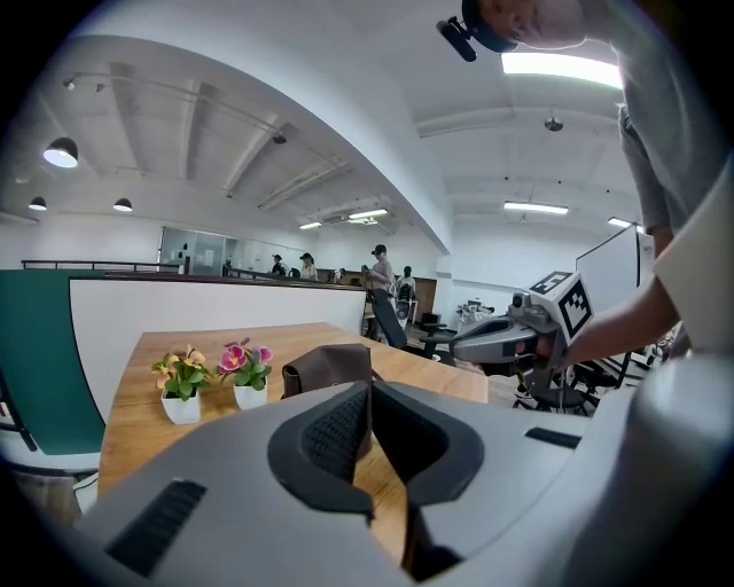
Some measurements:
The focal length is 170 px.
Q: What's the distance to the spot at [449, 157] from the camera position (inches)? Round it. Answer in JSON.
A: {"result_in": 94}
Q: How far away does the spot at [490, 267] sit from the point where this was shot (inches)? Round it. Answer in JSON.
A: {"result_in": 141}
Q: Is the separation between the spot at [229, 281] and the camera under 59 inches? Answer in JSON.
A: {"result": true}
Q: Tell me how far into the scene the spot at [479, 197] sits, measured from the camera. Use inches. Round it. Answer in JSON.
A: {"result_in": 122}
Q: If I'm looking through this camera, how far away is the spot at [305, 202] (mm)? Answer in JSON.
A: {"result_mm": 4826}
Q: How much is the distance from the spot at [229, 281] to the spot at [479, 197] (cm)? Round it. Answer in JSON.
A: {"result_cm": 444}
